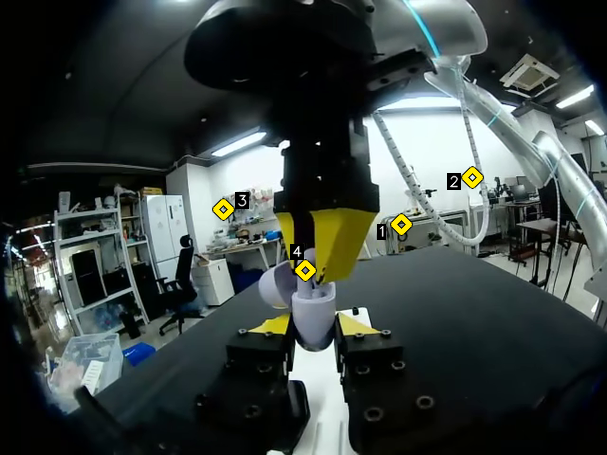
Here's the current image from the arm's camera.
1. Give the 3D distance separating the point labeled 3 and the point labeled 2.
4.53 m
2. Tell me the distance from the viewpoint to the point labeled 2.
2.41 m
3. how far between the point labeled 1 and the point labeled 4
2.26 m
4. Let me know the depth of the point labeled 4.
0.10 m
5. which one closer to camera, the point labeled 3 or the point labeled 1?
the point labeled 1
